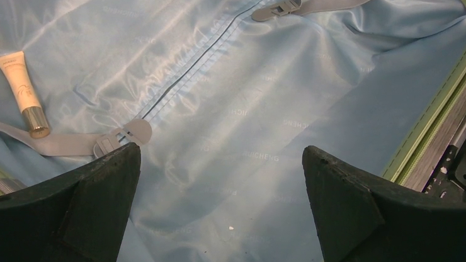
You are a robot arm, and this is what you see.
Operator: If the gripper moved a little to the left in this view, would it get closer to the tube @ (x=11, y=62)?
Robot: yes
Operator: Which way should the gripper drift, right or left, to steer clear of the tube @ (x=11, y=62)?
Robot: right
